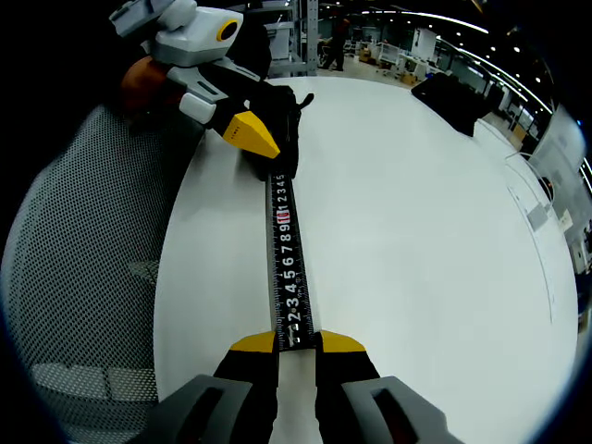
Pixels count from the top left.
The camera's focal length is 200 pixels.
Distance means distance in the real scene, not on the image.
distance the point at (326, 105) to the point at (303, 207)	20.8 centimeters.
the point at (326, 105)/the point at (303, 207) farther from lens	The point at (326, 105).
range to the point at (385, 327)	12.0 centimeters.
